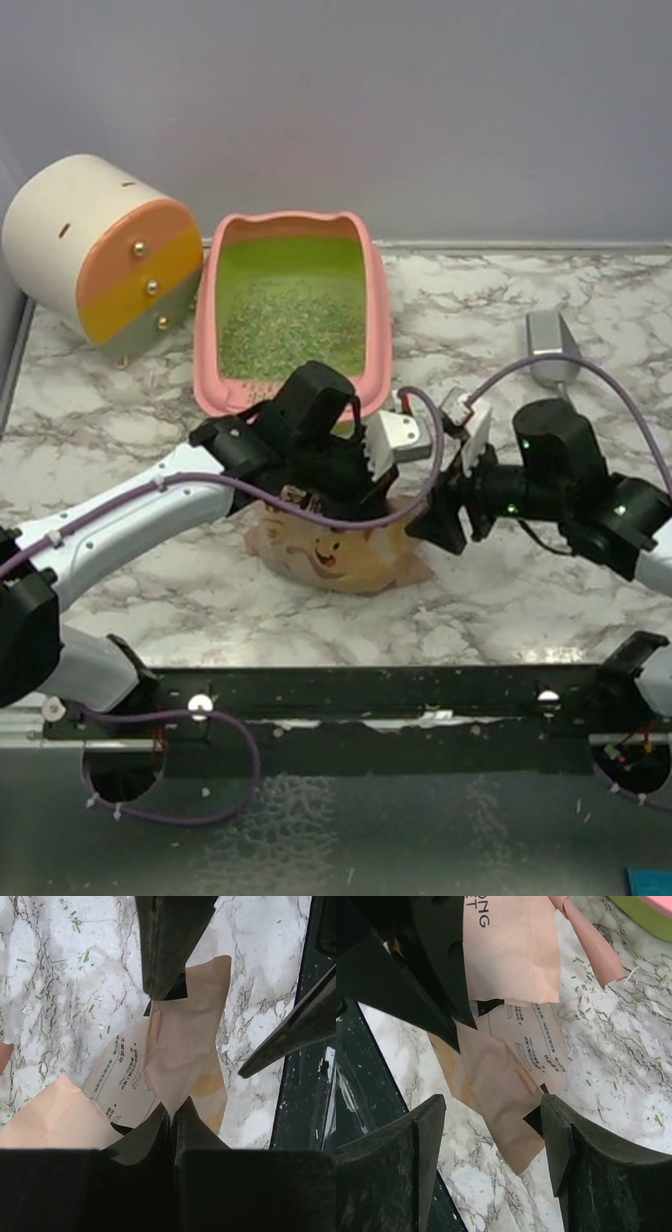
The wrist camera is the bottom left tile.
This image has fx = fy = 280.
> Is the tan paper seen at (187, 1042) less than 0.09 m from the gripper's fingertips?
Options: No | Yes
Yes
